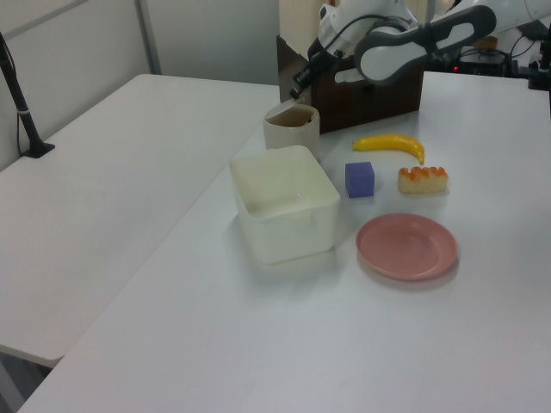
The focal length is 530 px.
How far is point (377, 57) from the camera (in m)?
0.981
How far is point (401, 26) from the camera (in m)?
1.015
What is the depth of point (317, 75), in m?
1.193
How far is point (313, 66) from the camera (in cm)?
116.3
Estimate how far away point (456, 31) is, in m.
0.915
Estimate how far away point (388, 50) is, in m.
0.971
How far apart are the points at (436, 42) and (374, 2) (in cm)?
15.4
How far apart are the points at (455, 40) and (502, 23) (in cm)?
8.1
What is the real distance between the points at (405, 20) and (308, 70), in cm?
24.2
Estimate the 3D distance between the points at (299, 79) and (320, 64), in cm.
5.9
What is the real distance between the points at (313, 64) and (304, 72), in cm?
3.1
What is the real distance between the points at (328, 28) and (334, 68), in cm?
10.1
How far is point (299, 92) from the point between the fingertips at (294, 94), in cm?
2.2
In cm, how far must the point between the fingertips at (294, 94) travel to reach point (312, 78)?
8.8
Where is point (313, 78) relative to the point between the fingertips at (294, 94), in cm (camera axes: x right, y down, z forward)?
4.0, -1.8, -8.1
